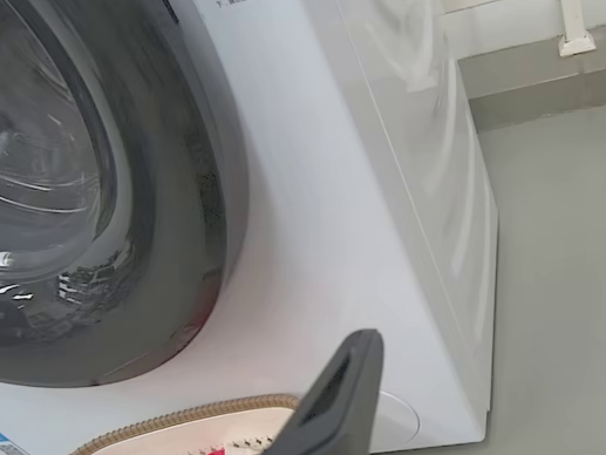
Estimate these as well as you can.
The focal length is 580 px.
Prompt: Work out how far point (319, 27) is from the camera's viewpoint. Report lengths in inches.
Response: Somewhere near 13.7 inches.

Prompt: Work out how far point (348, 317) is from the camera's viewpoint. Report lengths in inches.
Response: Somewhere near 18.2 inches.

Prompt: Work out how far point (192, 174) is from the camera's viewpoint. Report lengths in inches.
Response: Somewhere near 15.0 inches.

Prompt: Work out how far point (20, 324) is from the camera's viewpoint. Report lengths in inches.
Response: Somewhere near 20.8 inches.

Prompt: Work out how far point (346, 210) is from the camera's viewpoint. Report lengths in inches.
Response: Somewhere near 16.0 inches.

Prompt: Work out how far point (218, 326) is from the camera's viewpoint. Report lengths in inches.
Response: Somewhere near 20.0 inches.

